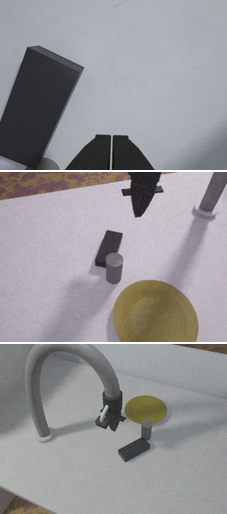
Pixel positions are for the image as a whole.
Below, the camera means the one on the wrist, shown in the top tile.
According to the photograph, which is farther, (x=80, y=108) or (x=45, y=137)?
(x=80, y=108)

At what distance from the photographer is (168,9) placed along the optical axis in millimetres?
191

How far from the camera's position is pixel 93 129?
22.9 cm

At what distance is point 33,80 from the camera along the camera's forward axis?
18.3cm

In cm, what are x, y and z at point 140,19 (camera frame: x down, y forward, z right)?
(-7.0, 19.4, 2.9)

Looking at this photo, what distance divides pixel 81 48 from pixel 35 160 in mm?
139

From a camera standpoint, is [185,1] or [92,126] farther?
[92,126]

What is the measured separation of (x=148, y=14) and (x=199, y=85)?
0.336 ft

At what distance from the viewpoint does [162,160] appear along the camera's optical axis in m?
0.241

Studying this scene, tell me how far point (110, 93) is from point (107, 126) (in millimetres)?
44

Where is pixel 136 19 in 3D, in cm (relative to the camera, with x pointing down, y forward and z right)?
(-7.0, 19.4, 2.5)

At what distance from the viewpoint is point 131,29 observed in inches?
7.73

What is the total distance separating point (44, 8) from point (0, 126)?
136mm

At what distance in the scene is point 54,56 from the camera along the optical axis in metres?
0.191

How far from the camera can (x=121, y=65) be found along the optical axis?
0.207 m

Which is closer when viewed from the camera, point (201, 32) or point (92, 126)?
point (201, 32)

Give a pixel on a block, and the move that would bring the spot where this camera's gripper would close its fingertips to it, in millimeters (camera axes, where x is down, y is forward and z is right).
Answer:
(36,104), offset (-11, 85, -80)

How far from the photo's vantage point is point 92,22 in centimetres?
19.5
